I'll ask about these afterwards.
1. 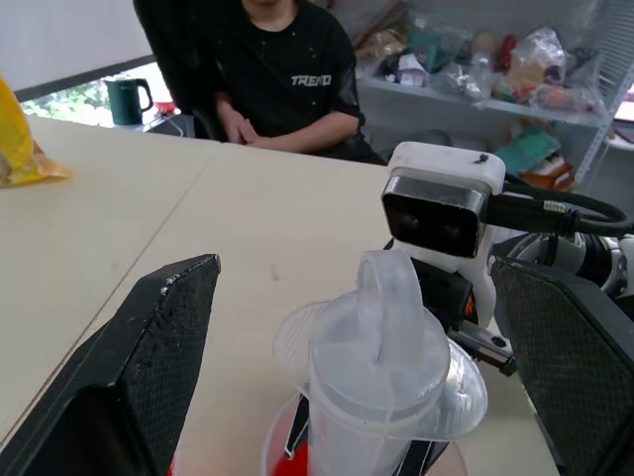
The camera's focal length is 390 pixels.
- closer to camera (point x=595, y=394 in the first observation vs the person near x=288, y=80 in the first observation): point x=595, y=394 in the first observation
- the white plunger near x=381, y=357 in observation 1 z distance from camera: 10.6cm
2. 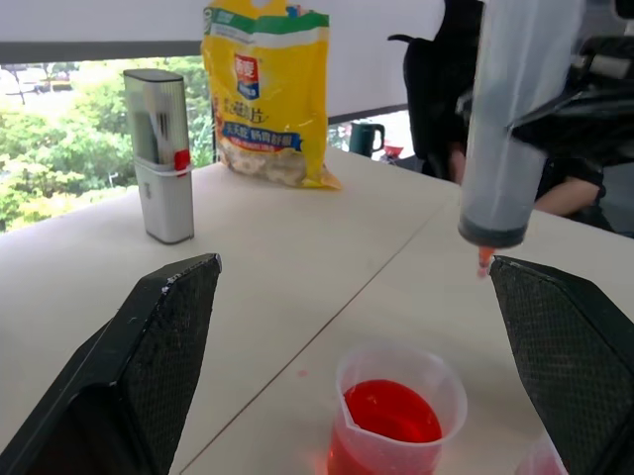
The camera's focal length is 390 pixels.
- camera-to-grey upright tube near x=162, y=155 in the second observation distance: 43.0cm
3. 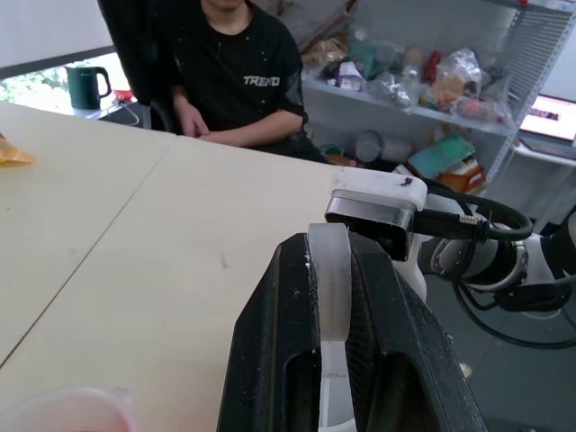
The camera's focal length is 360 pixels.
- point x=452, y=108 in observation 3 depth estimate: 145.5cm
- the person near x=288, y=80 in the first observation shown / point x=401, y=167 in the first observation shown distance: 89.4cm
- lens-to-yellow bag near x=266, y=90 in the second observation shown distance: 57.4cm
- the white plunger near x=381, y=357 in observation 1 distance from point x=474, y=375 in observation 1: 5.1cm
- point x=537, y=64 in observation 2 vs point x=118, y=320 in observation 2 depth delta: 9.6cm
